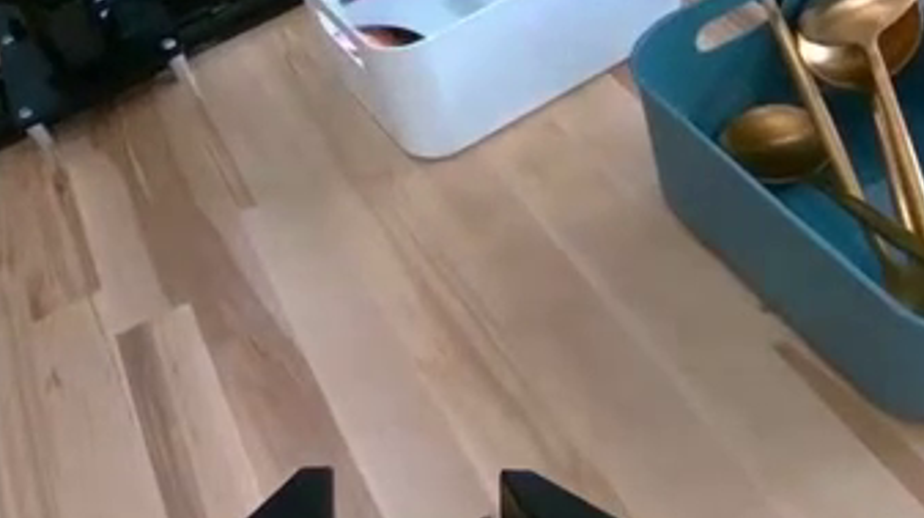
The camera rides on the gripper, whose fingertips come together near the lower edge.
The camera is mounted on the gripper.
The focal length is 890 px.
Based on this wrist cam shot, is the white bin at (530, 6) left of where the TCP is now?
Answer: no
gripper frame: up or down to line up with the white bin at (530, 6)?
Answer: Move up.
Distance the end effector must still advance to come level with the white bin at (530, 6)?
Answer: About 37.9 cm, forward only.
